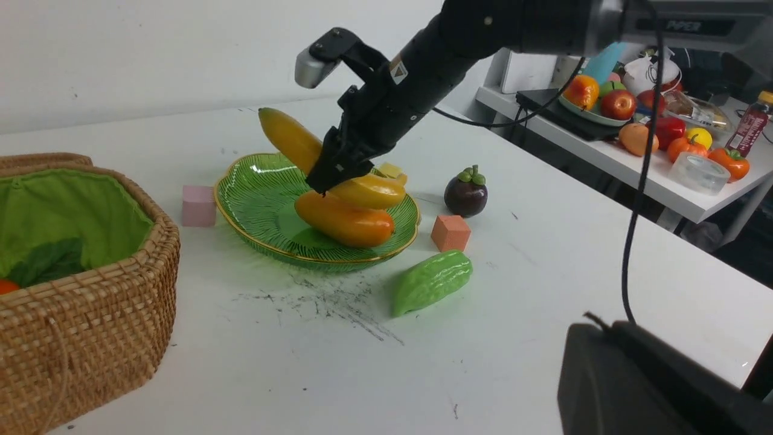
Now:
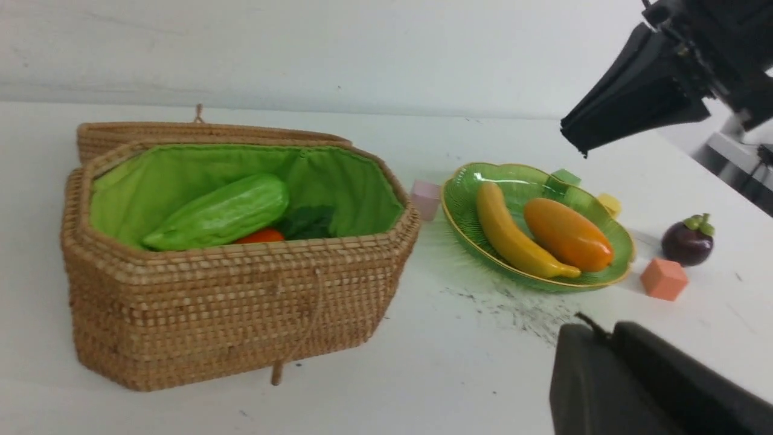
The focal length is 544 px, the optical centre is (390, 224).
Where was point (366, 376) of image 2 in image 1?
[157, 415]
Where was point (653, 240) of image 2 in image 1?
[436, 198]
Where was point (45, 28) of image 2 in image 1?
out of view
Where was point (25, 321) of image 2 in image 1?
out of view
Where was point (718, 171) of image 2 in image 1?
[491, 122]
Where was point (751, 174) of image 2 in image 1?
[515, 120]
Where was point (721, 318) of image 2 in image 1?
[503, 256]
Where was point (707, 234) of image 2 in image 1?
[480, 184]
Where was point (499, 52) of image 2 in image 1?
[258, 37]
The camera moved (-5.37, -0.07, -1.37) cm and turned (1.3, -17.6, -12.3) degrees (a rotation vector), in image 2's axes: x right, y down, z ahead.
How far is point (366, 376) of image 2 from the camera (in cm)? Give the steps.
Match in image 1: (157, 415)
Lens distortion: small
With the camera's turn undone = (157, 415) rotated by (-1.3, 17.6, 12.3) degrees = (302, 379)
Disparity in x = 302 − 366 = -64 px
Pixels from centre = 302 − 390 = -88 px
Depth = (focal length × move right − pixels from centre × move ahead) ÷ disparity = (544 × (-5.37) − (-88) × (-1.37)) ÷ (-64) = (-2921.28 − 120.56) ÷ (-64) = -3041.84 ÷ (-64) = 47.5 cm
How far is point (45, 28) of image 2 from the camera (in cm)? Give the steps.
Match in image 1: out of view, so can't triangulate
Estimated depth ≈ 64.1 cm
